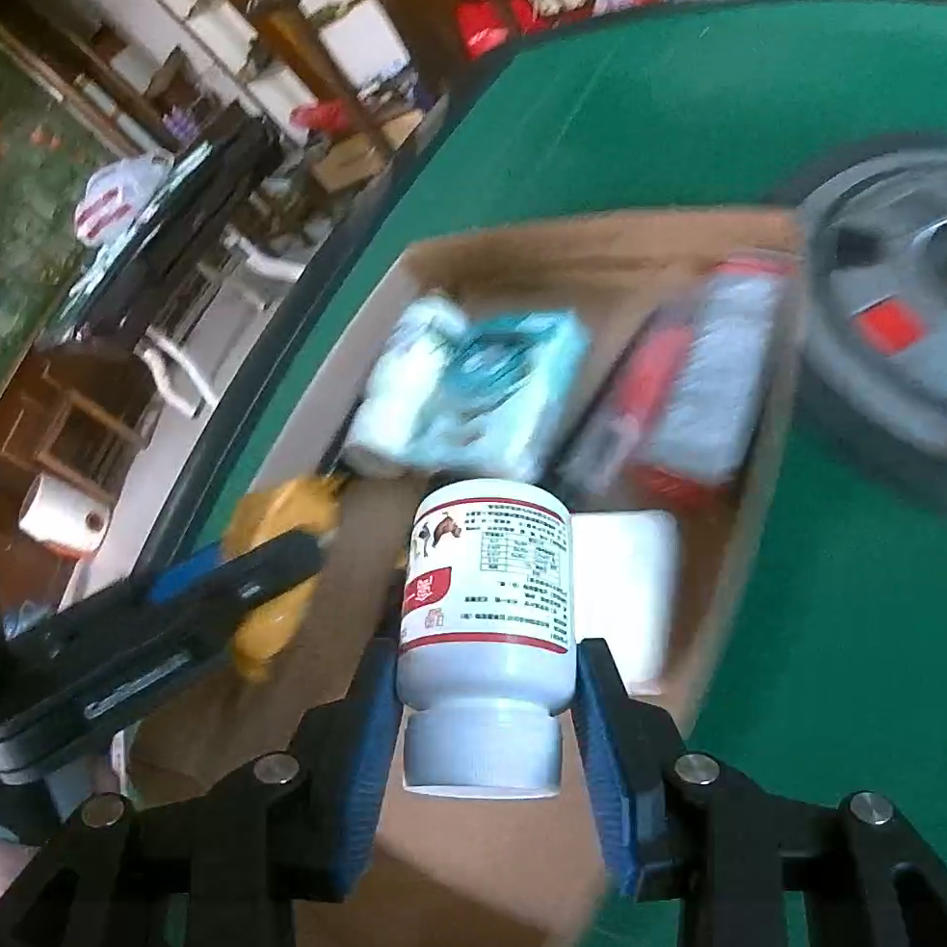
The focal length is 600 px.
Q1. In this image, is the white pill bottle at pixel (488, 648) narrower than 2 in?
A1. yes

